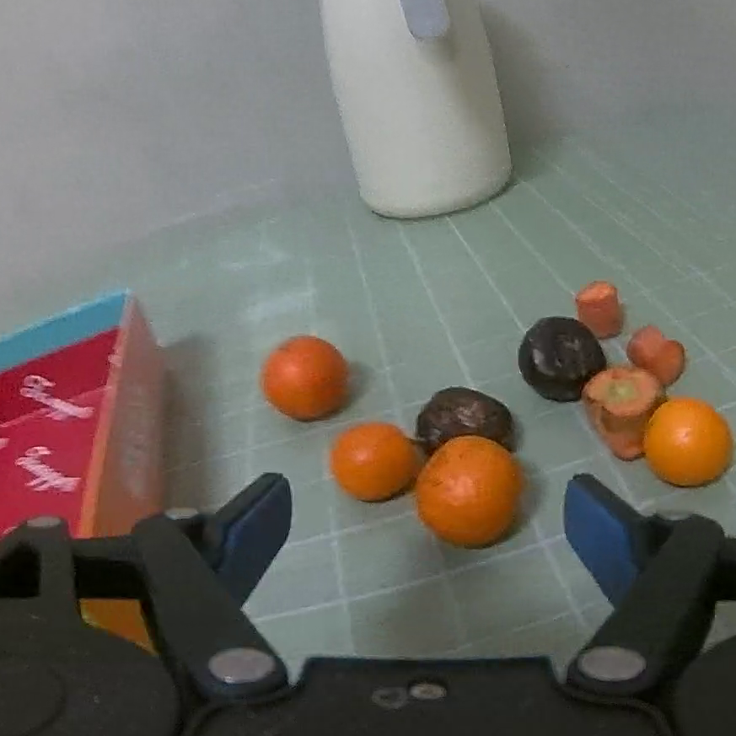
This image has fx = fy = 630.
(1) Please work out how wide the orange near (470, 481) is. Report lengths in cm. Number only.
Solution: 3
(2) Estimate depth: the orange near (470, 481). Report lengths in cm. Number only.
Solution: 20
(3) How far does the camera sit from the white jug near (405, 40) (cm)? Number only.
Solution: 41
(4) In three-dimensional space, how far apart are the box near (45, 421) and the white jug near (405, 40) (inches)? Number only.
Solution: 14
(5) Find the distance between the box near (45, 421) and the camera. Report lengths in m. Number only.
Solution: 0.34
